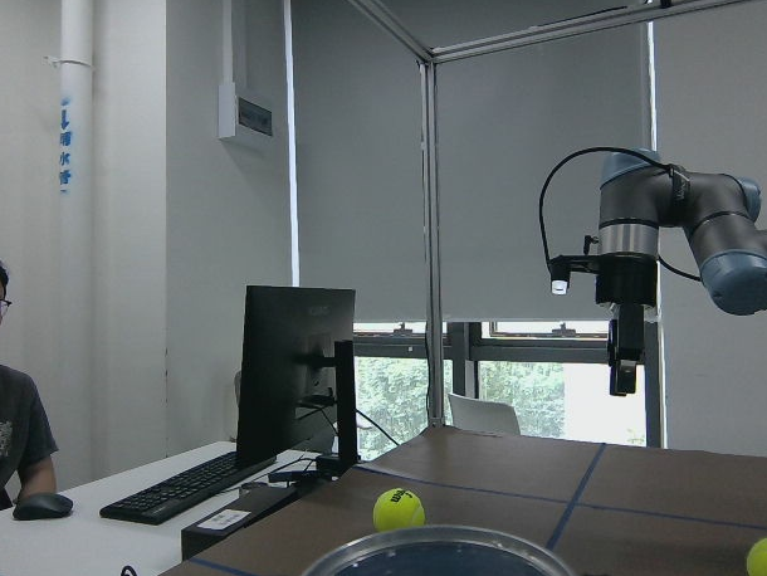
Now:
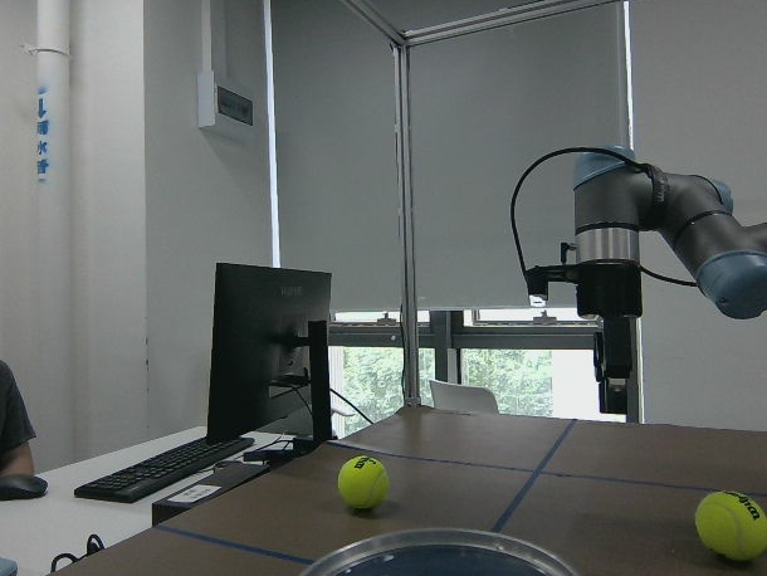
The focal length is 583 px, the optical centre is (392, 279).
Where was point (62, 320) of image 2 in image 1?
[82, 330]
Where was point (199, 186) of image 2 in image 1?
[219, 197]
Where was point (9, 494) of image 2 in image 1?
[35, 514]
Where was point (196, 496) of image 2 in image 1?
[226, 522]
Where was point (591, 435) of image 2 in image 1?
[623, 463]
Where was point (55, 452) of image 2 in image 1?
[75, 463]
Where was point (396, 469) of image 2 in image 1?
[428, 499]
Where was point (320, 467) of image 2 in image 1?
[350, 494]
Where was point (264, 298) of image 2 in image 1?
[292, 319]
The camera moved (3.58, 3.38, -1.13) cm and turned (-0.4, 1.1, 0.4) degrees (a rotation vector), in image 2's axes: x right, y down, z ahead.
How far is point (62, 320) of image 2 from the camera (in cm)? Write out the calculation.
Same point in image 1: (82, 330)
Lens distortion: small
Without the rotation = (82, 330) rotated by (0.4, -1.1, -0.4) degrees = (68, 329)
Parallax in y = 329 - 320 = 9 px, too small to triangulate
Estimated depth ≈ 234.4 cm
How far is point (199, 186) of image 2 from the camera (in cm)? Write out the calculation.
Same point in image 1: (219, 197)
Lens distortion: small
Without the rotation = (219, 197) rotated by (0.4, -1.1, -0.4) degrees = (206, 194)
Parallax in y = 194 - 186 = 8 px, too small to triangulate
Estimated depth ≈ 257.7 cm
